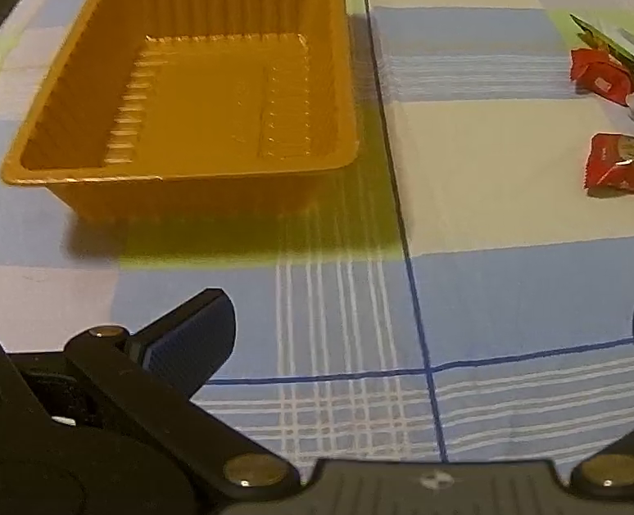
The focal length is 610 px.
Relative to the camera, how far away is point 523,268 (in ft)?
1.142

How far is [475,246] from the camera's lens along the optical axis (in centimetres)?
36.3

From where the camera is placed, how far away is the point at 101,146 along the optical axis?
1.406ft

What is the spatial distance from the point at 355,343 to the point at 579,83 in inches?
11.54

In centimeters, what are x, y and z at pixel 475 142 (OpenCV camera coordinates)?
(11.2, -8.1, 42.0)

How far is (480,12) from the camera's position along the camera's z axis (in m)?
0.532

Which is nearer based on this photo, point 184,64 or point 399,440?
point 399,440

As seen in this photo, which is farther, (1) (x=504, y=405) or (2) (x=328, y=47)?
(2) (x=328, y=47)

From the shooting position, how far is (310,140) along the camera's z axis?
428 mm

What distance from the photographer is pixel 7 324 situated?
34.1 cm

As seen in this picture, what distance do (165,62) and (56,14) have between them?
0.586 ft

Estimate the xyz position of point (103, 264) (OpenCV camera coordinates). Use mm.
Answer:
(-133, 8, 367)

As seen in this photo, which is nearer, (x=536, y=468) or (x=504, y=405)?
(x=536, y=468)

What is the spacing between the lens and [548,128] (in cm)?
42.3

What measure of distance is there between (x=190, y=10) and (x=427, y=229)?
0.981ft

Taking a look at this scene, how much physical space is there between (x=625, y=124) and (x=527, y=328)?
20.9 cm

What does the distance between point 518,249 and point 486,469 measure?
0.313m

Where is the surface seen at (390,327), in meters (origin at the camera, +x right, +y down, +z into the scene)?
(0.039, 0.039, 0.333)

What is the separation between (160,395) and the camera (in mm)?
84

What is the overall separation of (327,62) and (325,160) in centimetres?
12.1

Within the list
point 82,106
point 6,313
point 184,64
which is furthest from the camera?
point 184,64

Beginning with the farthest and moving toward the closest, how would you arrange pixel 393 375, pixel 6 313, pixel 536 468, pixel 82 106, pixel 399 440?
pixel 82 106
pixel 6 313
pixel 393 375
pixel 399 440
pixel 536 468

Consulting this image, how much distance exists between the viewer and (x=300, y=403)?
1.013 ft
